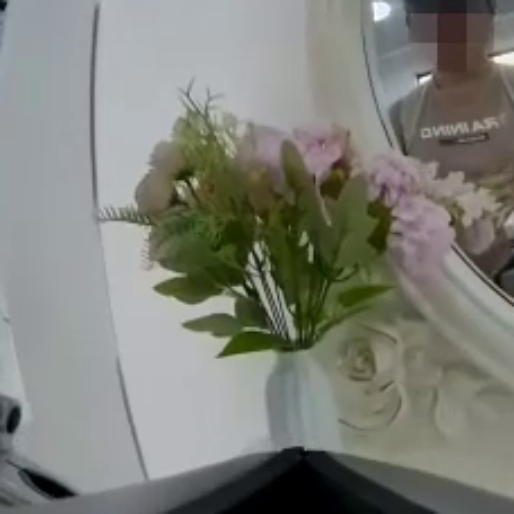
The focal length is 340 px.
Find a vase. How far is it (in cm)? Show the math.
Location: (300, 411)
Edges: (267, 401), (334, 401)
Apparent span = 334 − 267 = 67 px
Actual span ≈ 5.4 cm
Depth = focal length × actual span ÷ apparent span = 340 × 5.4 ÷ 67 = 27.4 cm
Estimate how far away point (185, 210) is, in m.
0.235
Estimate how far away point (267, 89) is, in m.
0.389
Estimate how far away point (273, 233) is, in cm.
23.0
